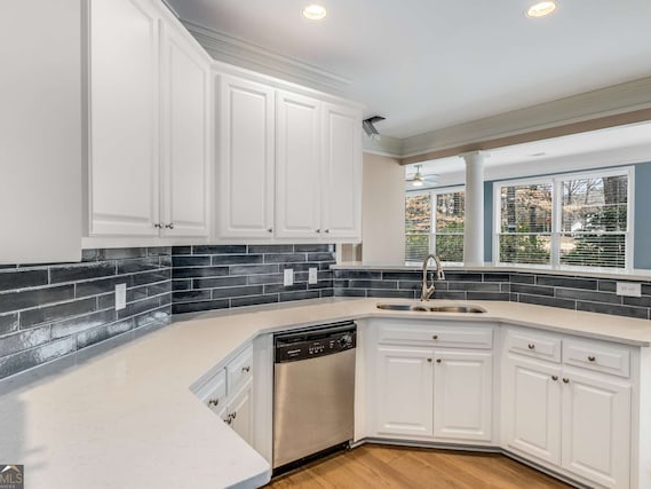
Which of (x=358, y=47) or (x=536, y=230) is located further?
(x=536, y=230)

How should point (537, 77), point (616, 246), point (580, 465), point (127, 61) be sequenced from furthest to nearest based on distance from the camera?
1. point (616, 246)
2. point (537, 77)
3. point (580, 465)
4. point (127, 61)

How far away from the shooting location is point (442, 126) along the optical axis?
480 centimetres

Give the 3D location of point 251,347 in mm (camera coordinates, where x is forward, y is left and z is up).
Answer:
(1946, 376, -520)

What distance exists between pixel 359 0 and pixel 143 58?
1326mm

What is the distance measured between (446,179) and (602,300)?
19.0 ft

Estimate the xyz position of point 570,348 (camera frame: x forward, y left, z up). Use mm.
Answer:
(2136, -1331, -567)

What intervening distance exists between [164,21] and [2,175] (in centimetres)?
142

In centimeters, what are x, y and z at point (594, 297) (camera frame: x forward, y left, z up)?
(254, -173, -34)

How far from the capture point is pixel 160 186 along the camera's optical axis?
1.60 metres

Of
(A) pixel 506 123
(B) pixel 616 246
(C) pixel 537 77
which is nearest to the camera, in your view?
(C) pixel 537 77

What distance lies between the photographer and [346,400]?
2423mm

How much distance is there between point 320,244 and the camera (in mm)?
3021

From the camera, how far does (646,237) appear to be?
5700 millimetres

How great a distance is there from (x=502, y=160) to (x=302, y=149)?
5.19 m

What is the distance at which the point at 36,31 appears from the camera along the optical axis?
561mm

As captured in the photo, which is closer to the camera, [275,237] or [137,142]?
[137,142]

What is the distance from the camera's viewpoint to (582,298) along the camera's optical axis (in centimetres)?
259

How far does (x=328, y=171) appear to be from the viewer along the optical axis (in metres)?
2.72

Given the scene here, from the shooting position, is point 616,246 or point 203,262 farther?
point 616,246

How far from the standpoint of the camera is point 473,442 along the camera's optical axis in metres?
2.46

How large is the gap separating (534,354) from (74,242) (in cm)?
242

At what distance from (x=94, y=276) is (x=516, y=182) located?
7281 millimetres
